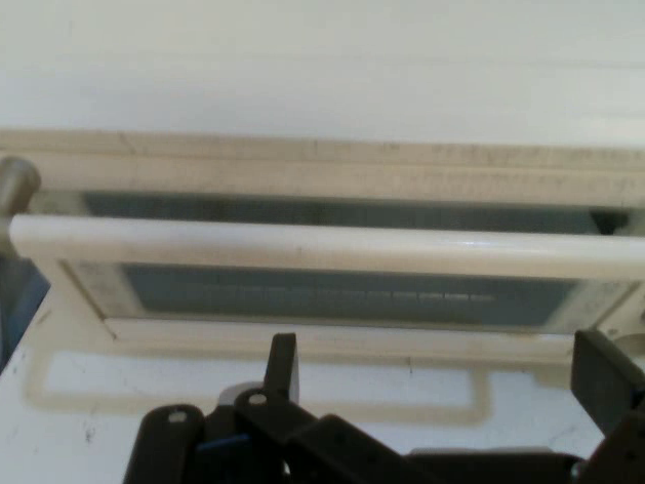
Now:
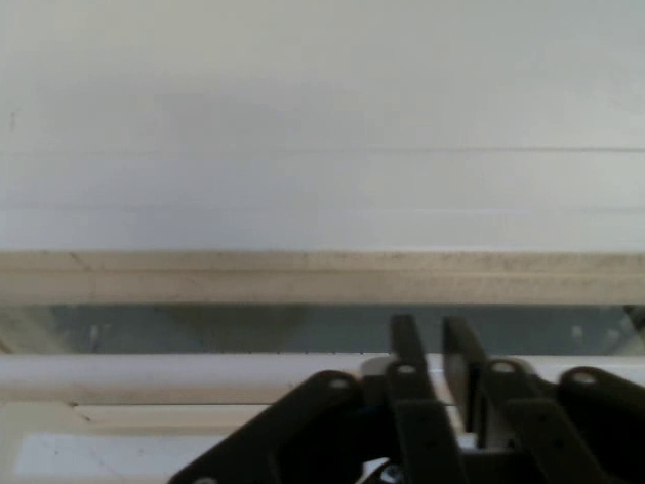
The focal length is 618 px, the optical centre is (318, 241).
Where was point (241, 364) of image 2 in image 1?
[259, 228]
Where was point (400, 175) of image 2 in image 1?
[400, 84]
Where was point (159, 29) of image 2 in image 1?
out of view
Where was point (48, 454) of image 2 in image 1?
[77, 371]
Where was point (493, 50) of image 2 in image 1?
out of view
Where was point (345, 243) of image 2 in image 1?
[350, 134]
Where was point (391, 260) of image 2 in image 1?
[389, 151]
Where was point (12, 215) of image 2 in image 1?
[69, 105]
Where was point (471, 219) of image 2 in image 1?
[459, 119]
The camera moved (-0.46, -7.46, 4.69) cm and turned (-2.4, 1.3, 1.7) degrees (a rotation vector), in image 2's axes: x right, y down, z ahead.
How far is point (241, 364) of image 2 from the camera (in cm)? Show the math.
Match in image 1: (259, 228)
Lens distortion: small
With the camera's turn undone = (259, 228) rotated by (2.4, -1.3, -1.7) degrees = (244, 204)
Disparity in y = 204 - 364 = -160 px
Pixels from centre = 204 - 241 = -37 px
Depth = (focal length * move down - pixels from centre * move ahead) / disparity = (618 * (-7.46) - (-37) * 4.69) / (-160) = (-4610.28 - (-173.53)) / (-160) = -4436.75 / (-160) = 27.7 cm
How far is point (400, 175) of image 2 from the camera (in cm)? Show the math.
Match in image 1: (400, 84)
Lens distortion: small
With the camera's turn undone = (400, 84) rotated by (2.4, -1.3, -1.7) degrees = (382, 54)
Disparity in y = 54 - 175 = -121 px
Pixels from centre = 54 - 241 = -187 px
Depth = (focal length * move down - pixels from centre * move ahead) / disparity = (618 * (-7.46) - (-187) * 4.69) / (-121) = (-4610.28 - (-877.03)) / (-121) = -3733.25 / (-121) = 30.9 cm
